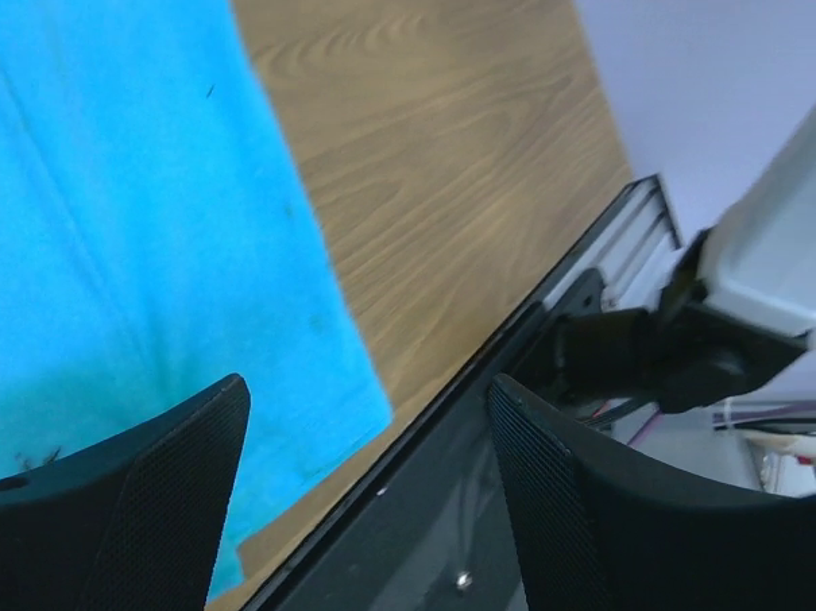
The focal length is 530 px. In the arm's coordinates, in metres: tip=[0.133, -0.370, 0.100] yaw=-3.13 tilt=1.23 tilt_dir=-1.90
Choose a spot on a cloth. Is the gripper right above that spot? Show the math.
Cloth: at (139, 258)
Where the gripper would land: (224, 403)
Error right in the picture ≈ -0.038 m
Error up in the picture ≈ 0.050 m
Picture right, in the arm's axes = (cos(yaw), sin(yaw)) = (cos(-3.13), sin(-3.13)) = (-1.000, -0.012)
Picture up, in the arm's axes = (-sin(yaw), cos(yaw)) = (0.012, -1.000)
Move = error right * picture right + error up * picture up = -0.038 * (-1.000, -0.012) + 0.050 * (0.012, -1.000) = (0.039, -0.050) m
New position = tip + move = (0.133, -0.370) + (0.039, -0.050) = (0.172, -0.420) m
Distance to move = sqrt(0.039^2 + (-0.050)^2) = 0.063 m
Lined up (within 0.02 m)? 0.063 >= 0.02, so no
